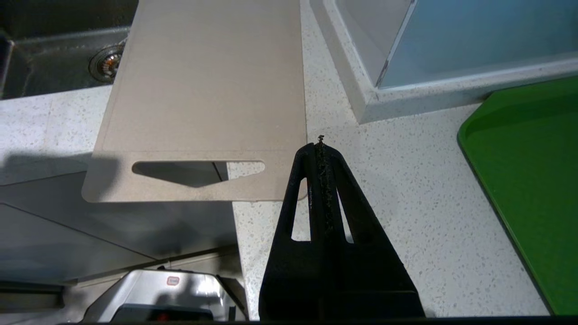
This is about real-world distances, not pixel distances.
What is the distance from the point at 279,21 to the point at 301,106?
15.6 cm

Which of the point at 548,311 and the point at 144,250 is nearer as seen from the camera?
the point at 548,311

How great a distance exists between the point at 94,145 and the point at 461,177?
1.420ft

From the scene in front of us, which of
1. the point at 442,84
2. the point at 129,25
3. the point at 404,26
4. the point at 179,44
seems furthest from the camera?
the point at 129,25

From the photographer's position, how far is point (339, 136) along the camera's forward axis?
0.356 metres

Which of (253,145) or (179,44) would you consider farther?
(179,44)

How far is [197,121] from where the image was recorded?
35.7 centimetres

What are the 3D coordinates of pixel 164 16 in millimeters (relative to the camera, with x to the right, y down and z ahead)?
(-186, -220, 433)

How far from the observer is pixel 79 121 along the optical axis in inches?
14.18

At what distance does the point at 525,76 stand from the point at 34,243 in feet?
2.915

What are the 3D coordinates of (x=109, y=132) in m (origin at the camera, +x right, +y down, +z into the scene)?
(-0.216, -0.037, 0.349)

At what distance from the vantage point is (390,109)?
0.349 m

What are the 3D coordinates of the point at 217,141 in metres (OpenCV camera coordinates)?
(-0.084, -0.026, 0.345)

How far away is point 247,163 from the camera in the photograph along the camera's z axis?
1.108 ft

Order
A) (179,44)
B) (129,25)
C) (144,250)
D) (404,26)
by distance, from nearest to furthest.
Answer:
(404,26), (179,44), (129,25), (144,250)

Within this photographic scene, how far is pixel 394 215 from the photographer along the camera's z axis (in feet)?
1.021

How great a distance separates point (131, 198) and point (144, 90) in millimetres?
147

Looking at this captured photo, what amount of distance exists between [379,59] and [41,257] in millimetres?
865

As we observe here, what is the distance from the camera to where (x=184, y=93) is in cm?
37.3

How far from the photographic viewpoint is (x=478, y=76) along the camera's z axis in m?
0.347

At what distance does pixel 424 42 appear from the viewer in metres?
0.280

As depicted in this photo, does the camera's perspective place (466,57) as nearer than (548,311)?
No

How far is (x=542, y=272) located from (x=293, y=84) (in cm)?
33.7
